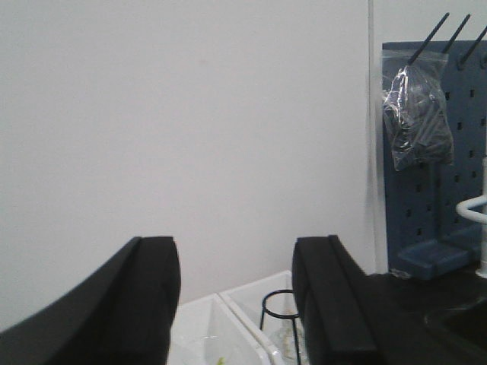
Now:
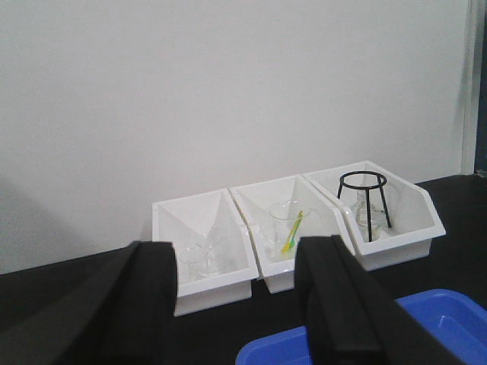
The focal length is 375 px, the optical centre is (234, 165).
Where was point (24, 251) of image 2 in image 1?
out of view
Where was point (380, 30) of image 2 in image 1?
[289, 136]
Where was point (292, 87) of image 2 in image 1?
[205, 195]
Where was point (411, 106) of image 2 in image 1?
[324, 208]
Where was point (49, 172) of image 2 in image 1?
out of view
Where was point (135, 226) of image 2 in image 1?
out of view
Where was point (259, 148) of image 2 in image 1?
hidden
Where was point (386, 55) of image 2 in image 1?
[296, 160]
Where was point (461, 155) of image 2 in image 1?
[375, 252]
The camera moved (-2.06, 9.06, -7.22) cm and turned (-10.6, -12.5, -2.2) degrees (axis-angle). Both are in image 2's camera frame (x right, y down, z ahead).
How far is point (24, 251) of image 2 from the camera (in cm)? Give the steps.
Match in image 1: out of view, so can't triangulate
Depth ~ 78.3 cm
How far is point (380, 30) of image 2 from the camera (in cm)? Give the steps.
Match in image 1: (289, 136)
Lens distortion: small
With the camera's turn undone = (289, 136) rotated by (10.6, 12.5, 2.2) degrees = (383, 64)
Parallax in y = 64 - 30 = 34 px
Pixels from centre = 64 - 165 = -101 px
Depth = (focal length * move down - pixels from centre * move ahead) / parallax = (375 * 9.06 - (-101) * (-7.22)) / 34 = (3397.5 - 729.22) / 34 = 2668.28 / 34 = 78.5 cm
